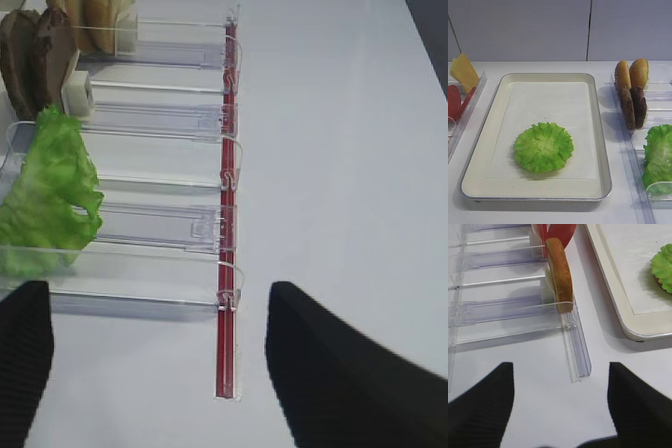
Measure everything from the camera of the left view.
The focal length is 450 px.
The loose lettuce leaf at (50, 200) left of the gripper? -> yes
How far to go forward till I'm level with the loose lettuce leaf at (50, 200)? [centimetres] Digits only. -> 16.3
